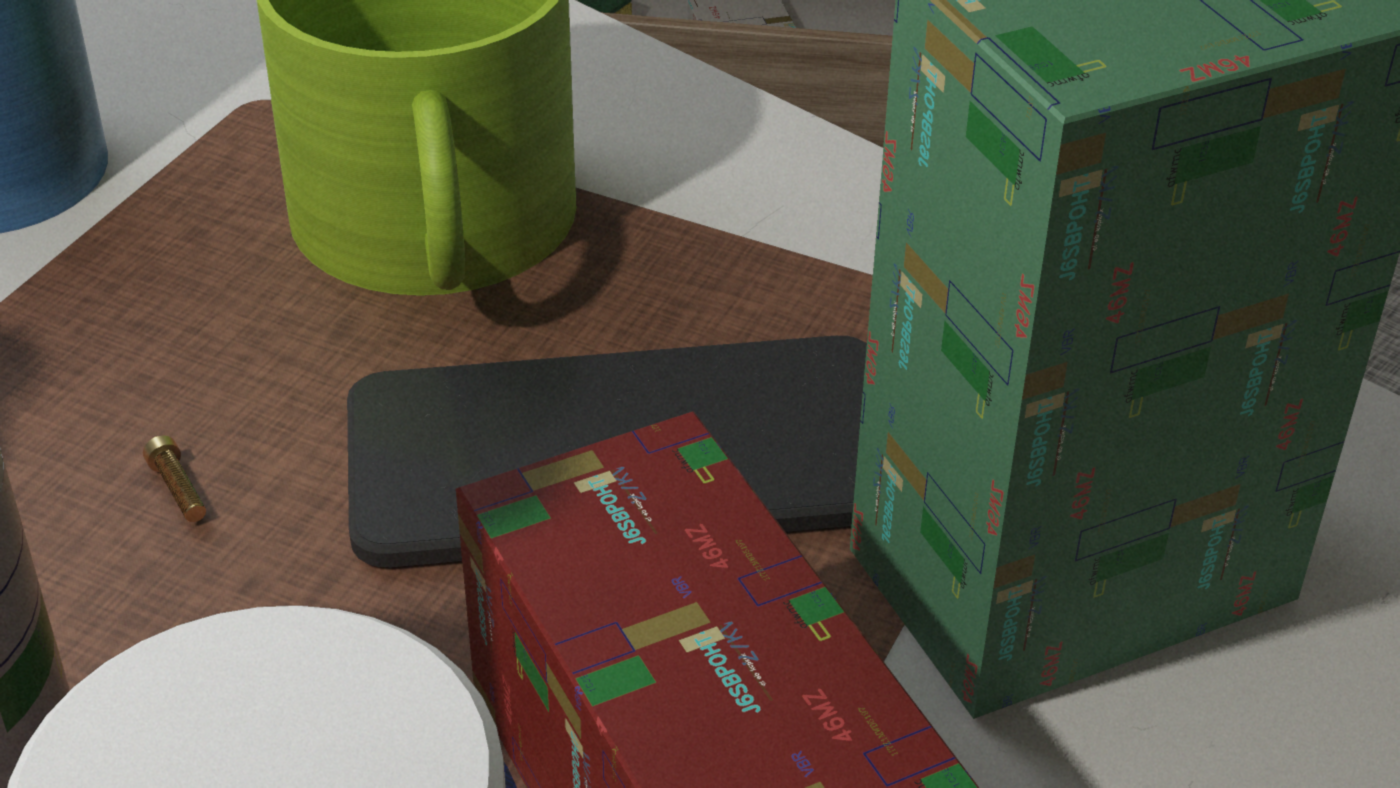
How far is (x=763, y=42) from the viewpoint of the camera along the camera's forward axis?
4.664ft

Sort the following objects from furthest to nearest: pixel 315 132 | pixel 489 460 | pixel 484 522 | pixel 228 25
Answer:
pixel 228 25 > pixel 315 132 > pixel 489 460 > pixel 484 522

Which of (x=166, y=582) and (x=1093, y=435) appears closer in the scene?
(x=1093, y=435)

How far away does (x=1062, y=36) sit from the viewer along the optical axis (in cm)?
40.2

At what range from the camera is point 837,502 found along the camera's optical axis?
0.54 meters

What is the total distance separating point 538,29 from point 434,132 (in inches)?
1.93

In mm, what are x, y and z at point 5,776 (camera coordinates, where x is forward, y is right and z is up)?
(405, -138, -76)

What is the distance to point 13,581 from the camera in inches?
15.35

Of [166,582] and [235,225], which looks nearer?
[166,582]

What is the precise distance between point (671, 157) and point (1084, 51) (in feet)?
0.94

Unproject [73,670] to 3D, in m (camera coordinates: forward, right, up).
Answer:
(0.500, -0.154, -0.068)

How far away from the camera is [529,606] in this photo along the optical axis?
0.42 metres

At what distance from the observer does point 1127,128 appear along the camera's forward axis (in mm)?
388

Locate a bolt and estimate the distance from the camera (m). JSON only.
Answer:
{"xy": [174, 475], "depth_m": 0.543}

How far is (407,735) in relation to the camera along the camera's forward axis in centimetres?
29.8

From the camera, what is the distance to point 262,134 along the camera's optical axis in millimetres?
679

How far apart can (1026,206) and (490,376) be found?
21.5cm
